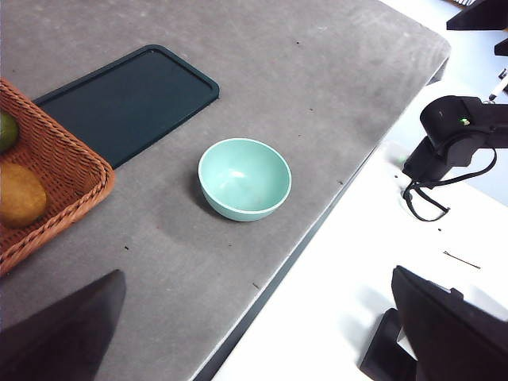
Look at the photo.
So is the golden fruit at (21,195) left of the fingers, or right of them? left
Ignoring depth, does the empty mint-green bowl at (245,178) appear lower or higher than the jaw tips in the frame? higher
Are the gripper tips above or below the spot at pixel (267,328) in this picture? above
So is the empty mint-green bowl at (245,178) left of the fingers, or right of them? left
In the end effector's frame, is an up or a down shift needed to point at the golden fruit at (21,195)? down
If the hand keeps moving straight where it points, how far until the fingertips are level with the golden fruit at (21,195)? about 0.246 m
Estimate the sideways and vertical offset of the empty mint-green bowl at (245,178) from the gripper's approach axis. left 0.022 m, then down 0.094 m
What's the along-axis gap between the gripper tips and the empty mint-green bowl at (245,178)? about 0.386 m
